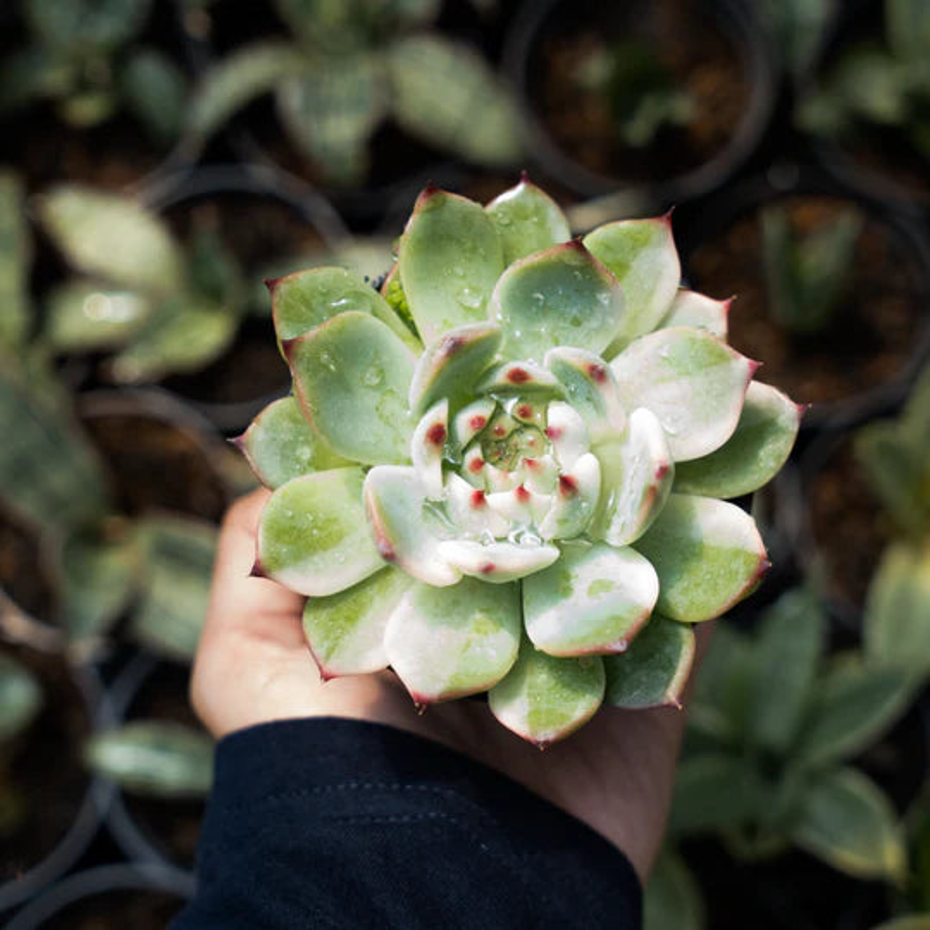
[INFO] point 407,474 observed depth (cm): 36
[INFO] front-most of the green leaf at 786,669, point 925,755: green leaf at 786,669
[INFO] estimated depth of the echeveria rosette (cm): 36
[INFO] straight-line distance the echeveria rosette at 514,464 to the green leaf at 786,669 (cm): 17
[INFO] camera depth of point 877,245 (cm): 62
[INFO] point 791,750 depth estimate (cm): 51
